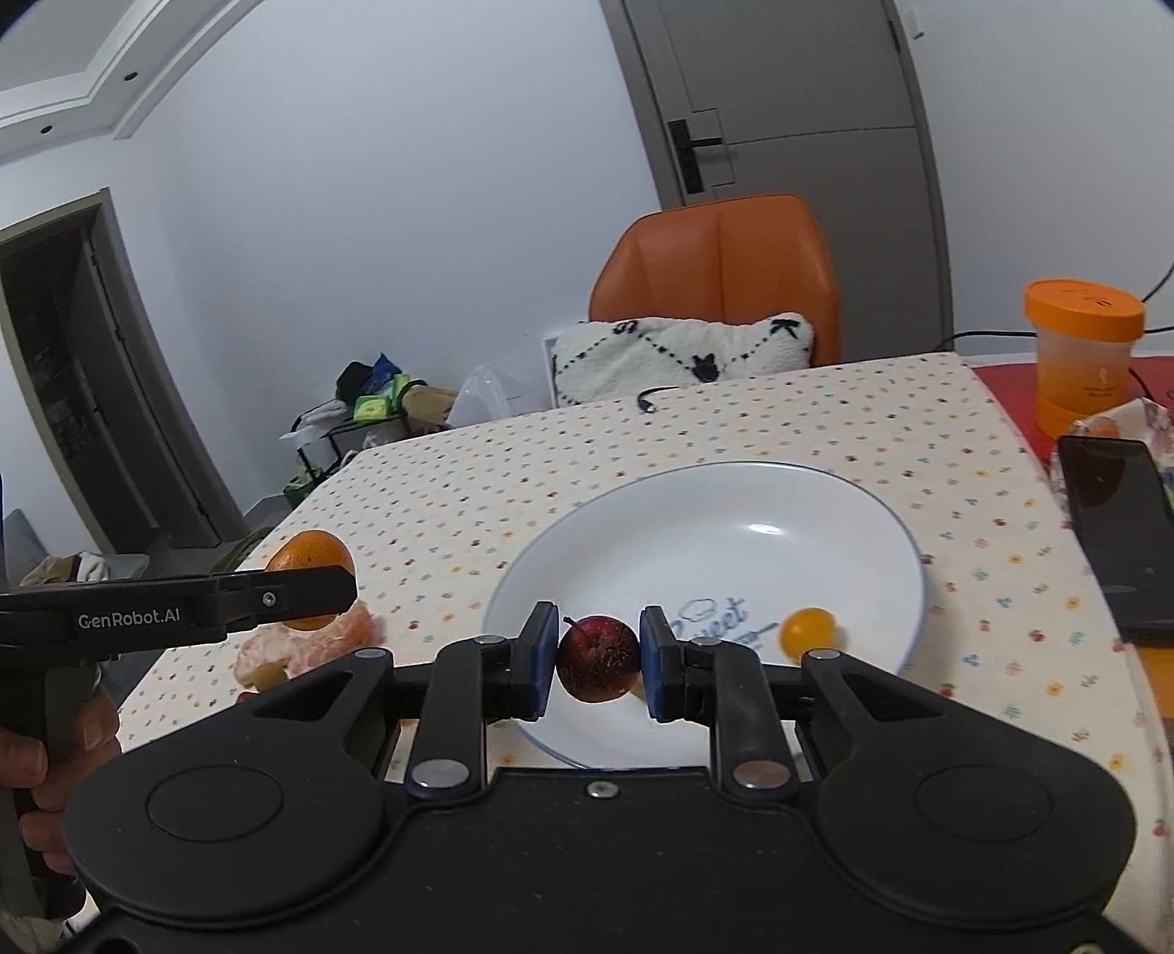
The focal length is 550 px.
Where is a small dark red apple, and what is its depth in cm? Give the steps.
Position in the image: (596, 660)
Endpoints: (596, 615), (599, 701)
Size in pixels = √((599 − 596)² + (701 − 615)²) = 86 px
Real size ≈ 2.0 cm
Depth = focal length × real size / size in pixels = 550 × 2.0 / 86 = 12.8 cm
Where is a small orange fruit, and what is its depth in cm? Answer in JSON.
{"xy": [805, 630], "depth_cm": 21.7}
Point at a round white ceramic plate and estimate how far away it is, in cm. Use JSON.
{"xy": [735, 544], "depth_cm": 30.2}
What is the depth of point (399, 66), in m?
1.371
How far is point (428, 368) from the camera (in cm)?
198.2
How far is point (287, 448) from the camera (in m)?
2.365
